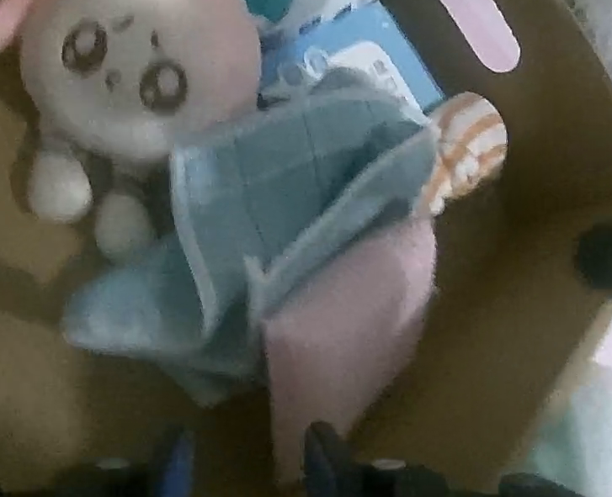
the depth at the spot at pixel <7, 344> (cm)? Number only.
21.6
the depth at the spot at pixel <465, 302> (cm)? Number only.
32.9
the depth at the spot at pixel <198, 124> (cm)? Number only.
21.2
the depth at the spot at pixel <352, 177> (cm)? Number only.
23.1
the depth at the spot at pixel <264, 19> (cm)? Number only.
26.1
